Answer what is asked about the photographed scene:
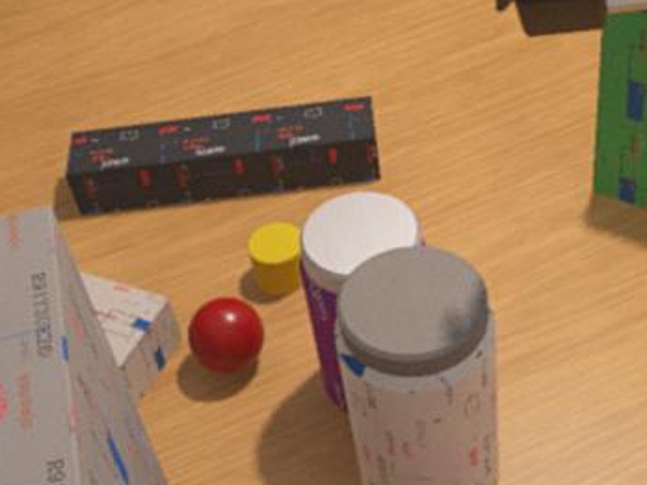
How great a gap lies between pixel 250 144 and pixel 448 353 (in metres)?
0.297

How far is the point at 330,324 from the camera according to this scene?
560 mm

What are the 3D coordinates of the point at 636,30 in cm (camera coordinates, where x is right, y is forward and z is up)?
(16.8, 61.2, 11.3)

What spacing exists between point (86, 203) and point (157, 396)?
16.3 cm

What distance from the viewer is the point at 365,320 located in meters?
0.482

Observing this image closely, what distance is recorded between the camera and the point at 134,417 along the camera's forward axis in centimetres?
49.4

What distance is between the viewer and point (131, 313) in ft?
2.101

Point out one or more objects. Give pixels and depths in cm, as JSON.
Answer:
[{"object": "cylinder", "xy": [276, 259], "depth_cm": 66.8}, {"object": "jar", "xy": [421, 385], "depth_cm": 47.7}, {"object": "box", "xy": [224, 155], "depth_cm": 72.4}]

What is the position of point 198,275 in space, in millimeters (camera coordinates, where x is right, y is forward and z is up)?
(-77, 706, -20)

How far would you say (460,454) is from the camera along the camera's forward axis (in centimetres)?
51.7

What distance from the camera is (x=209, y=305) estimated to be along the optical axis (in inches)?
24.89

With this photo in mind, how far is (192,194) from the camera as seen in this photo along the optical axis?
746 millimetres

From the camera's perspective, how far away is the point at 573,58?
80.6 cm

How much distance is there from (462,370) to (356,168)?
0.278 meters
